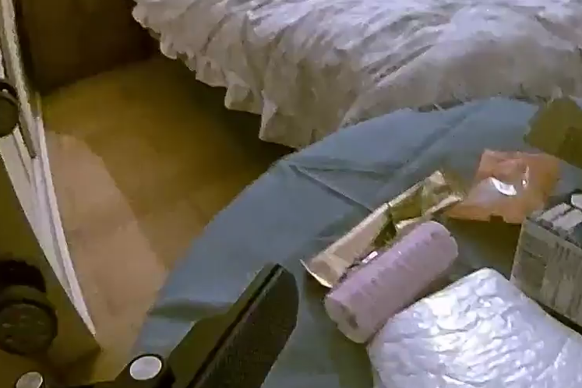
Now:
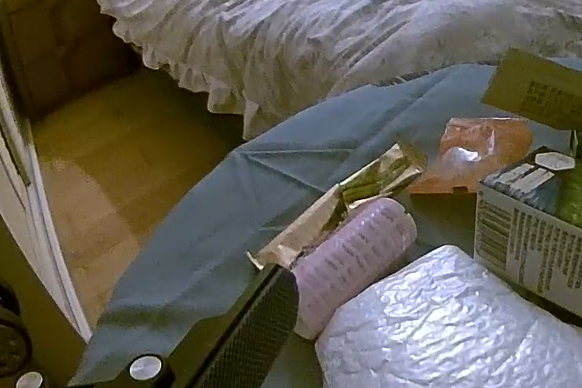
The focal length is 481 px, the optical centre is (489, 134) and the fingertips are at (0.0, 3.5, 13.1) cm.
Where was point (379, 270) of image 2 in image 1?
[425, 285]
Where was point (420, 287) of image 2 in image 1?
[468, 303]
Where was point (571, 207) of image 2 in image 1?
out of view
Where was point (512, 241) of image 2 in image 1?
[549, 270]
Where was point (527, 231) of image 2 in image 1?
[565, 262]
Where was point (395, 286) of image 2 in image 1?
[445, 301]
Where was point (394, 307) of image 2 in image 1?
[445, 319]
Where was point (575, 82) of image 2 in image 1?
out of view
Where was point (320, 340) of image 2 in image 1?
[373, 344]
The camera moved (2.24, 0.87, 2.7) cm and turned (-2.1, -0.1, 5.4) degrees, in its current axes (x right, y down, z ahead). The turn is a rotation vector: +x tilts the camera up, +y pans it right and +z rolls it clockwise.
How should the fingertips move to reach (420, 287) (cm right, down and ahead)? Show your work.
Match in image 1: (468, 303)
Lens distortion: small
Corrected for the turn = (468, 303) rotated by (2.1, 0.1, -5.4) degrees = (484, 285)
Parallax in x = 484 - 420 = 64 px
Pixels from centre = 484 - 489 = -5 px
Depth = (focal length * move right - pixels from centre * move ahead) / parallax = (481 * 2.24 - (-5) * 2.7) / 64 = (1077.44 - (-13.5)) / 64 = 1090.94 / 64 = 17.0 cm
Right of the camera ≈ -2.6 cm
Down from the camera ≈ 5.7 cm
Offset = (right, down, depth) - fingertips = (-2.6, 5.7, 17.0) - (0.0, 3.5, 13.1) = (-2.6, 2.2, 3.9) cm
If I closed now, would that point be between the fingertips? no
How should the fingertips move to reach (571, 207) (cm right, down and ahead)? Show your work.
Match in image 1: out of view, so can't triangulate
Depth ≈ 15.9 cm
Right of the camera = (x - centre x) * depth / focal length = (571 - 489) * 15.9 / 481 = 2.7 cm
Down from the camera = (y - centre y) * depth / focal length = (207 - 134) * 15.9 / 481 = 2.4 cm
Offset = (right, down, depth) - fingertips = (2.7, 2.4, 15.9) - (0.0, 3.5, 13.1) = (2.7, -1.1, 2.8) cm
If I closed now, would that point be between the fingertips? no
